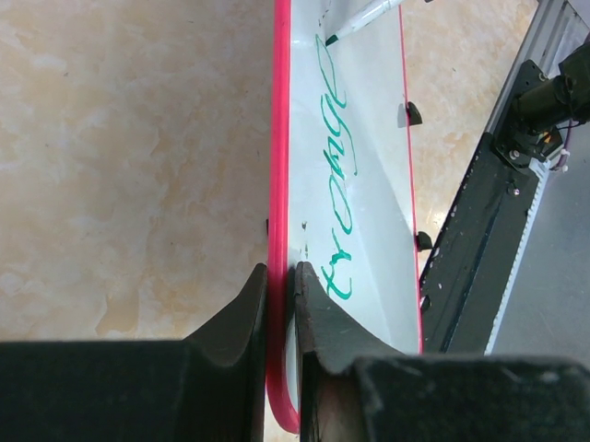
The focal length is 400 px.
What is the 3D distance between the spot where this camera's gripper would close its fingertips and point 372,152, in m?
0.151

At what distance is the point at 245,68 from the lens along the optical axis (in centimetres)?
40.0

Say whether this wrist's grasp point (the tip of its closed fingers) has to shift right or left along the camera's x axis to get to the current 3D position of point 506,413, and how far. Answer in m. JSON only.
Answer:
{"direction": "right", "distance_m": 0.021}

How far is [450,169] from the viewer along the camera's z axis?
0.514 meters

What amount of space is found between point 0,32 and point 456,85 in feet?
1.699

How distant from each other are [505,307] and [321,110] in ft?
1.434

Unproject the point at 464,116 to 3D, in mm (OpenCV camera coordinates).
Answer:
(229, -142, 545)

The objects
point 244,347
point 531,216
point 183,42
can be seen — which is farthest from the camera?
point 531,216

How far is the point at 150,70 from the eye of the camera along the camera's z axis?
13.94 inches

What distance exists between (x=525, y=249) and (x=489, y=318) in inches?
4.92

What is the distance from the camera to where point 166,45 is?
366 millimetres

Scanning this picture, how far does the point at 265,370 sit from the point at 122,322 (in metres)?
0.224

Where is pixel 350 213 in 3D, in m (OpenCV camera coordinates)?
(0.030, -0.004, 0.215)

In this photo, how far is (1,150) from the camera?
0.289 m

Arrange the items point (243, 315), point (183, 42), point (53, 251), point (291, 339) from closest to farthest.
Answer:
point (243, 315), point (291, 339), point (53, 251), point (183, 42)

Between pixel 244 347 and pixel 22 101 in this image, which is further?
pixel 22 101

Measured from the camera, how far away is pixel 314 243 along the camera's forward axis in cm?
16.6

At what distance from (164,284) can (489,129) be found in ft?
1.591

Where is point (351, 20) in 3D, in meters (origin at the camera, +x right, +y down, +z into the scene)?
(0.028, -0.101, 0.201)

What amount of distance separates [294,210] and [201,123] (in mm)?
248

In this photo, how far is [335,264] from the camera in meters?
0.185

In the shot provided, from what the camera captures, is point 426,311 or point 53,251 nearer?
point 53,251

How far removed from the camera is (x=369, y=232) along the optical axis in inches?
9.53

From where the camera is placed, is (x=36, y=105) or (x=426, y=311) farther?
(x=426, y=311)

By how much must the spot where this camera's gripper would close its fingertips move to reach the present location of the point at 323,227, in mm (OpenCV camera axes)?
(17, -16, 26)

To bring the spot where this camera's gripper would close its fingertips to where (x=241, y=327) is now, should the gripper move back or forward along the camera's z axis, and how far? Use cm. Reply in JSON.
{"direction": "back", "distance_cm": 6.2}

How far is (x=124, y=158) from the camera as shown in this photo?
1.082 ft
